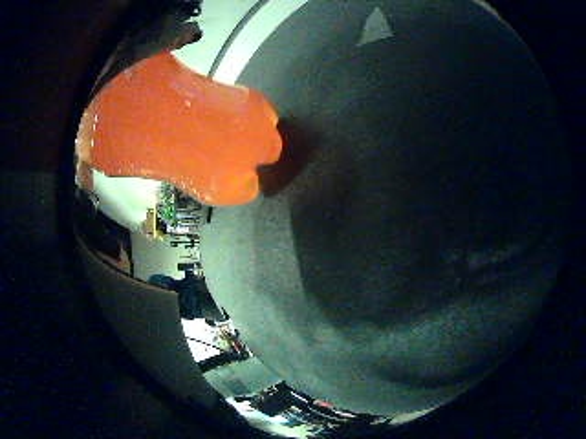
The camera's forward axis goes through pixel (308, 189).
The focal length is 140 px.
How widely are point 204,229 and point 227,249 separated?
23.3cm

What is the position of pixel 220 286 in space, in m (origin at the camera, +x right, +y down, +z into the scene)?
(-0.166, 0.172, 0.166)

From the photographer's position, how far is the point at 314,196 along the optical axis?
0.069m

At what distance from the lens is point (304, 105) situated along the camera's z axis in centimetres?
8.9

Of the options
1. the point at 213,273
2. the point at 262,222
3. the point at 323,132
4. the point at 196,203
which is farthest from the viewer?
the point at 196,203

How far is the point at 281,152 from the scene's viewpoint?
0.096 m

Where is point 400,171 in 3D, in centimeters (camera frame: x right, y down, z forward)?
(2.9, -0.5, 4.5)

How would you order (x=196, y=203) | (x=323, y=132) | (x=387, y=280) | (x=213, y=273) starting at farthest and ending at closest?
(x=196, y=203) → (x=213, y=273) → (x=323, y=132) → (x=387, y=280)

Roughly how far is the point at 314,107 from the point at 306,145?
2.7 cm

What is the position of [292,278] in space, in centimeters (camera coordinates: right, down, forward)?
(-1.5, 5.4, 6.9)

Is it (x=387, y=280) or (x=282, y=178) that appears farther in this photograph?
(x=282, y=178)

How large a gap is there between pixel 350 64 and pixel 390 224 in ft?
0.305

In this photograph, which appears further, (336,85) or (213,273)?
(213,273)

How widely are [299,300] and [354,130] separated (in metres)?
0.094

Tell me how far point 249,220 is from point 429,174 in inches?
4.90

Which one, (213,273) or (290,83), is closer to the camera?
(290,83)

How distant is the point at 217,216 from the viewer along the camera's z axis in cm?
19.8

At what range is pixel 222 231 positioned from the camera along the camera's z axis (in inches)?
6.58

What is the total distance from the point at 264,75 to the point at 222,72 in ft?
2.100

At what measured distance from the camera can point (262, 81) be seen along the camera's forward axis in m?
0.174

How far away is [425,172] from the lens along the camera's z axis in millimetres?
39

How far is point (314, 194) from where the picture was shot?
0.069 meters

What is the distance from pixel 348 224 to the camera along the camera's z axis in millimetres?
55
